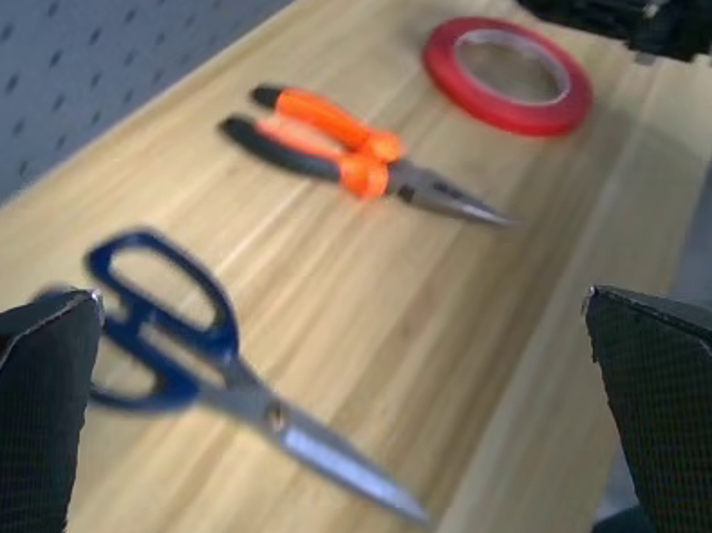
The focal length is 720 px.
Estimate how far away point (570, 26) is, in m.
0.407
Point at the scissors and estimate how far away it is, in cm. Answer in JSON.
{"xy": [374, 167], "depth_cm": 36.6}
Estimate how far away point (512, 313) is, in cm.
32.8
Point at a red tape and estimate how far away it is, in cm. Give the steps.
Pixel: (530, 120)
Opposite edges: (431, 38), (585, 114)
Size in pixels = sqrt((585 - 431)^2 + (114 - 38)^2) = 172 px
Physical size ≈ 10.7 cm
Distance = focal length * physical size / size in pixels = 720 * 10.7 / 172 = 44.8 cm
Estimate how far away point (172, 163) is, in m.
0.357
